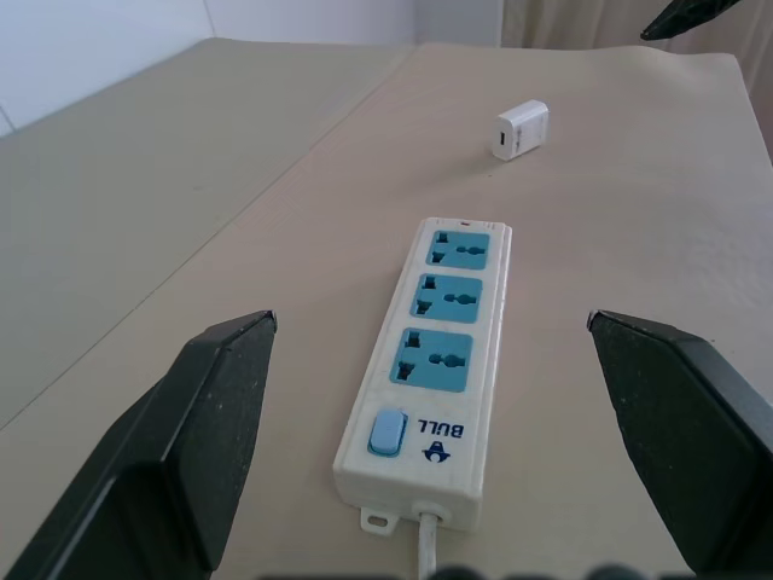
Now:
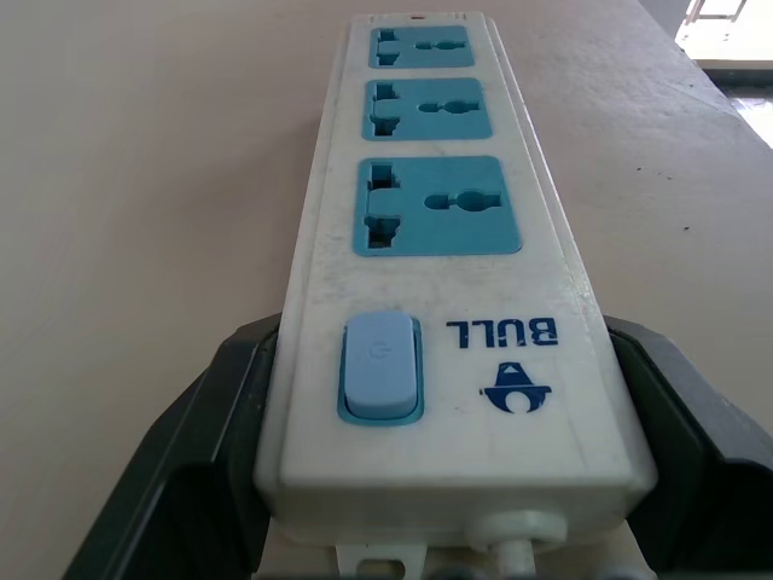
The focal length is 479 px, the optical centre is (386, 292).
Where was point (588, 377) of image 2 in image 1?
[462, 455]
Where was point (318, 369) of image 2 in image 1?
[360, 424]
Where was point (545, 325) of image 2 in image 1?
[458, 429]
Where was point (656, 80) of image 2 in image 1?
[690, 261]
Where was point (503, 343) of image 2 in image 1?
[438, 433]
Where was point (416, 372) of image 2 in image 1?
[395, 435]
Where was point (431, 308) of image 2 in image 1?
[414, 412]
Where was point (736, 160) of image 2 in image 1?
[714, 341]
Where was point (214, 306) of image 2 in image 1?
[339, 381]
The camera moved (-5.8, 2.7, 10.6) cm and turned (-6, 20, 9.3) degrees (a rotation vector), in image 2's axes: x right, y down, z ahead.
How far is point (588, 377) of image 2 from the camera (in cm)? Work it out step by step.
Match in image 1: (462, 455)
Lens distortion: small
With the camera's turn undone = (462, 455) rotated by (6, -20, -9.3) degrees = (315, 400)
Shift in x = 315 − 588 = -273 px
Pixels from centre = 315 − 386 = -71 px
Depth = (focal length × move right − pixels from centre × move ahead) ÷ shift = (479 × (-5.8) − (-71) × 10.6) ÷ (-273) = (-2778.2 − (-752.6)) ÷ (-273) = -2025.6 ÷ (-273) = 7.4 cm
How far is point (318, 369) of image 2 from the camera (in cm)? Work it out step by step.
Match in image 1: (360, 424)
Lens distortion: small
With the camera's turn undone = (360, 424) rotated by (6, -20, -9.3) degrees = (205, 396)
Shift in x = 205 − 318 = -113 px
Pixels from centre = 205 − 386 = -181 px
Depth = (focal length × move right − pixels from centre × move ahead) ÷ shift = (479 × (-5.8) − (-181) × 10.6) ÷ (-113) = (-2778.2 − (-1918.6)) ÷ (-113) = -859.6 ÷ (-113) = 7.6 cm
